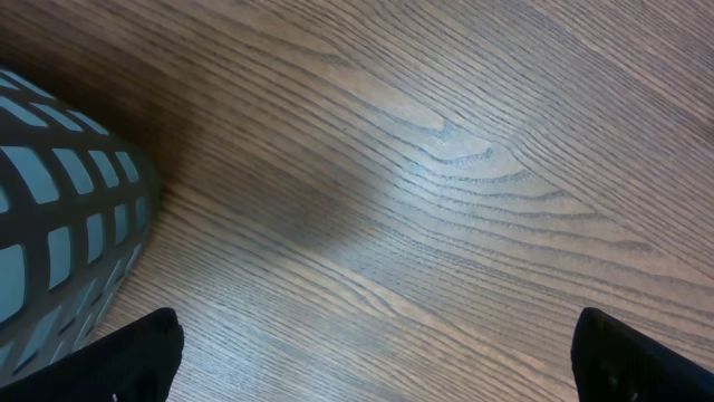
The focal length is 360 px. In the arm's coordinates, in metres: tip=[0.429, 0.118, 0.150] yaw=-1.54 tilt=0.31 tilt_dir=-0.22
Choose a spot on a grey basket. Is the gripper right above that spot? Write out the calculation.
Grey basket: at (78, 178)
Where the gripper would land: (339, 216)
Error right in the picture: about -0.102 m
Error up in the picture: about 0.035 m
Picture right, in the arm's axes = (cos(yaw), sin(yaw)) = (cos(-1.54), sin(-1.54)) = (0.031, -1.000)
Picture up, in the arm's axes = (-sin(yaw), cos(yaw)) = (1.000, 0.031)
Move = error right * picture right + error up * picture up = -0.102 * (0.031, -1.000) + 0.035 * (1.000, 0.031) = (0.032, 0.103) m
Target = tip + move = (0.429, 0.118) + (0.032, 0.103) = (0.461, 0.221) m
Length of the move = sqrt(0.032^2 + 0.103^2) = 0.108 m
Lined up (within 0.02 m)? 0.108 >= 0.02, so no
